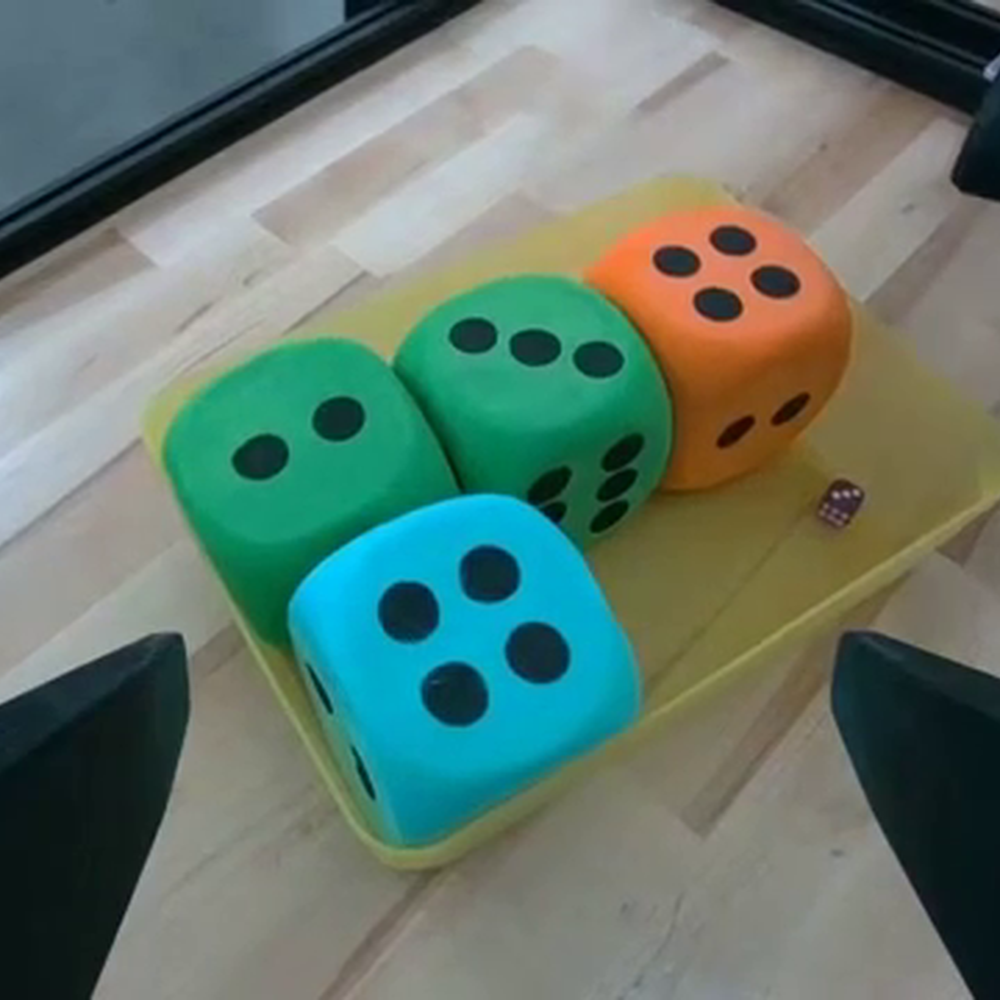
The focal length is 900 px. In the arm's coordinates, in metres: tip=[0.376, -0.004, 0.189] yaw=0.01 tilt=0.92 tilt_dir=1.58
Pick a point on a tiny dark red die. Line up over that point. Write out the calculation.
Tiny dark red die: pixel (837, 501)
Where the gripper would land: (470, 922)
Offset right in the image: about 0.149 m
Offset up in the image: about 0.151 m
Image right, in the arm's axes = (cos(yaw), sin(yaw)) = (cos(0.01), sin(0.01)) = (1.000, 0.010)
Image up, in the arm's axes = (-sin(yaw), cos(yaw)) = (-0.010, 1.000)
Move = offset right * image right + offset up * image up = 0.149 * (1.000, 0.010) + 0.151 * (-0.010, 1.000) = (0.147, 0.152) m
Target = tip + move = (0.376, -0.004) + (0.147, 0.152) = (0.523, 0.148) m
Distance to move = sqrt(0.147^2 + 0.152^2) = 0.211 m
Lined up already (within 0.02 m)? 0.211 >= 0.02, so no
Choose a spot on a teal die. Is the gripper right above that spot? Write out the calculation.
Teal die: pixel (456, 654)
Where the gripper would land: (470, 922)
Offset right in the image: about -0.004 m
Offset up in the image: about 0.052 m
Image right, in the arm's axes = (cos(yaw), sin(yaw)) = (cos(0.01), sin(0.01)) = (1.000, 0.010)
Image up, in the arm's axes = (-sin(yaw), cos(yaw)) = (-0.010, 1.000)
Move = offset right * image right + offset up * image up = -0.004 * (1.000, 0.010) + 0.052 * (-0.010, 1.000) = (-0.005, 0.052) m
Target = tip + move = (0.376, -0.004) + (-0.005, 0.052) = (0.371, 0.048) m
Distance to move = sqrt((-0.005)^2 + 0.052^2) = 0.052 m
Lined up (within 0.02 m)? 0.052 >= 0.02, so no
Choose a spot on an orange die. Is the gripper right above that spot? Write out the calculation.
Orange die: pixel (729, 331)
Where the gripper would land: (470, 922)
Offset right in the image: about 0.090 m
Offset up in the image: about 0.172 m
Image right, in the arm's axes = (cos(yaw), sin(yaw)) = (cos(0.01), sin(0.01)) = (1.000, 0.010)
Image up, in the arm's axes = (-sin(yaw), cos(yaw)) = (-0.010, 1.000)
Move = offset right * image right + offset up * image up = 0.090 * (1.000, 0.010) + 0.172 * (-0.010, 1.000) = (0.088, 0.173) m
Target = tip + move = (0.376, -0.004) + (0.088, 0.173) = (0.464, 0.169) m
Distance to move = sqrt(0.088^2 + 0.173^2) = 0.194 m
Lined up (within 0.02 m)? 0.194 >= 0.02, so no
